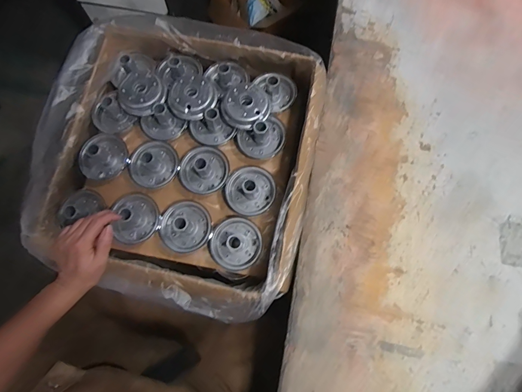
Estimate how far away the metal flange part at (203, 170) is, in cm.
59.2
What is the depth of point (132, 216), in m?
0.56
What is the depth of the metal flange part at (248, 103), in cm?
61.4
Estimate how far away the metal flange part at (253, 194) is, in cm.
58.0
